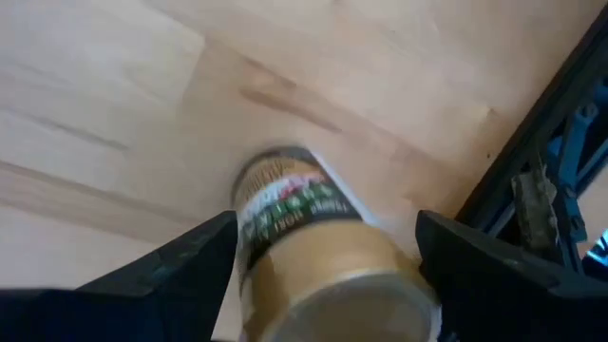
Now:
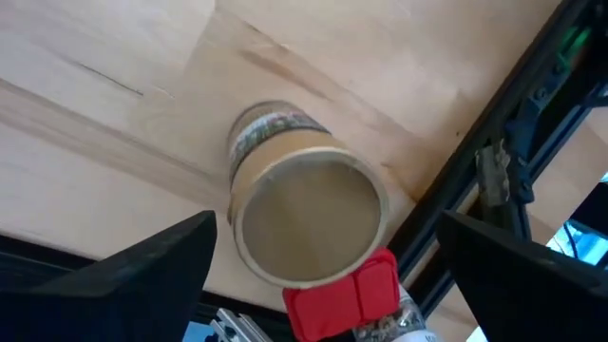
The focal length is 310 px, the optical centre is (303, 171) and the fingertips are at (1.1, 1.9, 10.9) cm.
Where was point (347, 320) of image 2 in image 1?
out of view
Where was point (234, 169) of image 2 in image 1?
[246, 264]
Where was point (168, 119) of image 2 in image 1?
[159, 171]
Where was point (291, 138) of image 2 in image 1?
[312, 246]
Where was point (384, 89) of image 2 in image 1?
[406, 117]
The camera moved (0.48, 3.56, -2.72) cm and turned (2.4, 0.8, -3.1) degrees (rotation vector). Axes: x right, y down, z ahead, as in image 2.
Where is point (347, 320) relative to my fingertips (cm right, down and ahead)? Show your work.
Same point in image 1: out of view, so can't triangulate
Estimated depth ≈ 17.7 cm
Right of the camera = (x - centre x) * depth / focal length = (347 - 303) * 17.7 / 310 = 2.5 cm
Down from the camera = (y - centre y) * depth / focal length = (320 - 171) * 17.7 / 310 = 8.5 cm
Offset = (right, down, depth) - fingertips = (2.5, 8.5, 17.7) - (1.1, 1.9, 10.9) = (1.4, 6.6, 6.8) cm
Between the fingers? no
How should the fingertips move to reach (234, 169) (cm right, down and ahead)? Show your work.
Same point in image 1: (246, 264)
Lens distortion: small
With the camera's turn undone = (246, 264) rotated by (-2.4, -0.8, 3.1) degrees = (235, 275)
Disparity in y = 275 - 169 = 106 px
Pixels from centre = 275 - 171 = 104 px
Depth = (focal length * move down - pixels from centre * move ahead) / disparity = (310 * 3.56 - 104 * (-2.72)) / 106 = (1103.6 - (-282.88)) / 106 = 1386.48 / 106 = 13.1 cm
Right of the camera = (x - centre x) * depth / focal length = (234 - 303) * 13.1 / 310 = -2.9 cm
Down from the camera = (y - centre y) * depth / focal length = (169 - 171) * 13.1 / 310 = -0.1 cm
Offset = (right, down, depth) - fingertips = (-2.9, -0.1, 13.1) - (1.1, 1.9, 10.9) = (-4.0, -2.0, 2.2) cm
Between the fingers? no
